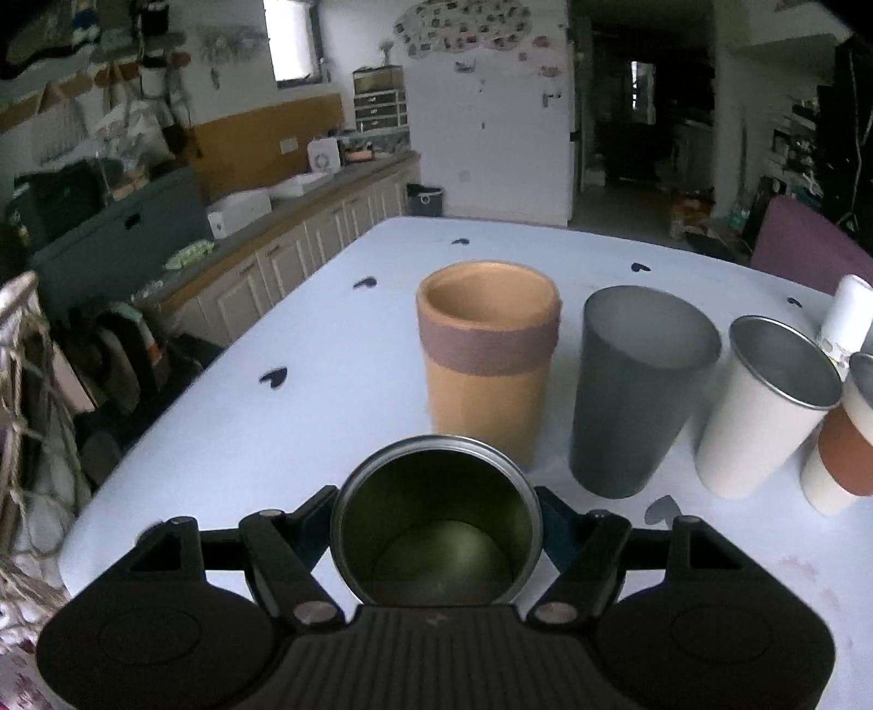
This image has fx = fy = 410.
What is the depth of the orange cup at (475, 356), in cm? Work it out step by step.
Physical size ≈ 6.6 cm
Opposite edges: (420, 345), (549, 371)
Size in pixels = √((549 − 420)² + (371 − 345)²) = 132 px
Distance = focal length × physical size / size in pixels = 410 × 6.6 / 132 = 20.5 cm
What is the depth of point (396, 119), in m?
2.330
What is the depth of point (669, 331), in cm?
20.1
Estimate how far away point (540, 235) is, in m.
0.564
